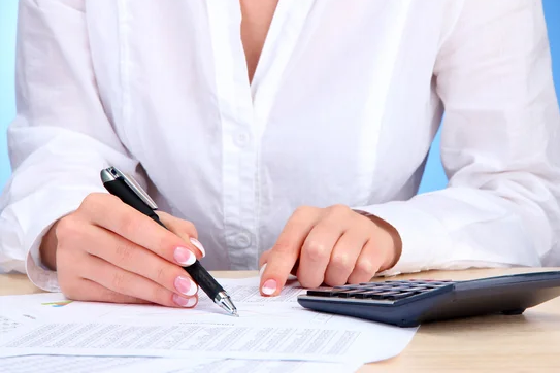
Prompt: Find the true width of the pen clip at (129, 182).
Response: 0.6 cm

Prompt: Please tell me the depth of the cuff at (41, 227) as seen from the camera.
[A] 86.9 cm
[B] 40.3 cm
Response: A

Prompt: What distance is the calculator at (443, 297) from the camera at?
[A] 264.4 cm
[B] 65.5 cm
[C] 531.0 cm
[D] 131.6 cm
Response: B

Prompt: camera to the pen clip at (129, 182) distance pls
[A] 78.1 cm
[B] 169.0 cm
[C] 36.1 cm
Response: A

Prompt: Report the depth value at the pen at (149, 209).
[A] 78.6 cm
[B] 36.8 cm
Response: A

